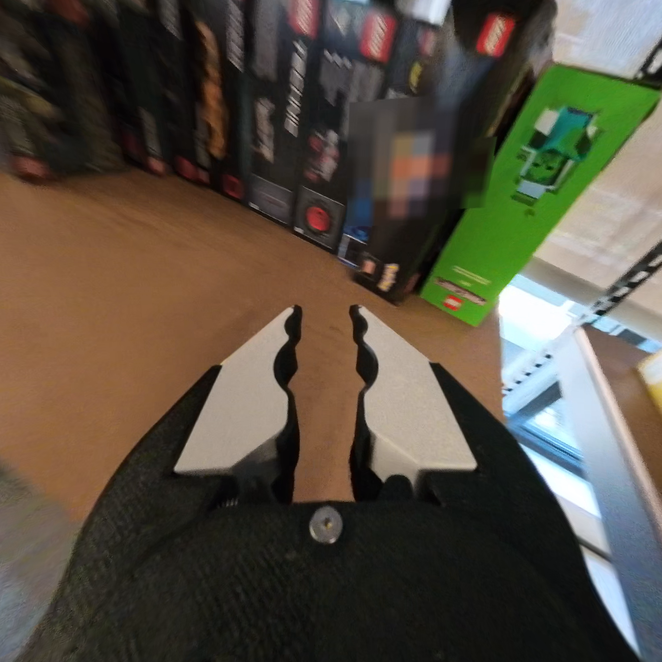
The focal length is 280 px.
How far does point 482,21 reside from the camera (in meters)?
0.212

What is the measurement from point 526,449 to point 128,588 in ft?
3.546

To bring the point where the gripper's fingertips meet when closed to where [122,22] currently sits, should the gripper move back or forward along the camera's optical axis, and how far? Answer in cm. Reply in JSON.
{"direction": "forward", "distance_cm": 20.0}

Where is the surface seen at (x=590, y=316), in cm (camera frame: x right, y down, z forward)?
(46.4, -2.7, 49.6)

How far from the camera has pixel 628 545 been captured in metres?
0.264

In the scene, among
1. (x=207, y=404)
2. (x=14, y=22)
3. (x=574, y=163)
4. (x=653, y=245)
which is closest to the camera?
(x=207, y=404)

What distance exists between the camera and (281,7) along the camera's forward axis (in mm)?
308

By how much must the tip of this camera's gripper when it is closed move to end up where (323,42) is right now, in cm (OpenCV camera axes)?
(-0.7, -30.5, 15.3)

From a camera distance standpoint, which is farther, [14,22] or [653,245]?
[653,245]

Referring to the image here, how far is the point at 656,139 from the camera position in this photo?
1.290 feet

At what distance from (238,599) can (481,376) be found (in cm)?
33.8

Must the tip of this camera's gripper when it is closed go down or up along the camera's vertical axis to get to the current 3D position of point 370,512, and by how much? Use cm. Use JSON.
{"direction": "down", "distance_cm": 4.7}

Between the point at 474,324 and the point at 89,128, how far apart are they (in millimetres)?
612

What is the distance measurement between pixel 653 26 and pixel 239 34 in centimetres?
53.4

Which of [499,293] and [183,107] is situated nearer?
[499,293]

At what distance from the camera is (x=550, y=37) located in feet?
0.773

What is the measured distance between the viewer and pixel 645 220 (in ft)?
1.461

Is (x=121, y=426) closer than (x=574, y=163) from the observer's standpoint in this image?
Yes

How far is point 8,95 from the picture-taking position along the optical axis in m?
0.314

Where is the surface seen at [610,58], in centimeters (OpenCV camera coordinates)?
(39.2, -38.2, 38.9)

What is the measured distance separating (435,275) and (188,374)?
327mm

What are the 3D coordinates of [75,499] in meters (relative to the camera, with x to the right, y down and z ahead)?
(-0.142, 0.094, 0.154)

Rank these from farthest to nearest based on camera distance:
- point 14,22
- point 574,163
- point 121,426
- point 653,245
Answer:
1. point 653,245
2. point 14,22
3. point 574,163
4. point 121,426

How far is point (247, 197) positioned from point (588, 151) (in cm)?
43.3

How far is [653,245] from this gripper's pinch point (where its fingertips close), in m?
0.623

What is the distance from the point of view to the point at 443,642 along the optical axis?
0.038 m

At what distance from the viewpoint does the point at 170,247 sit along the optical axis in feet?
1.121
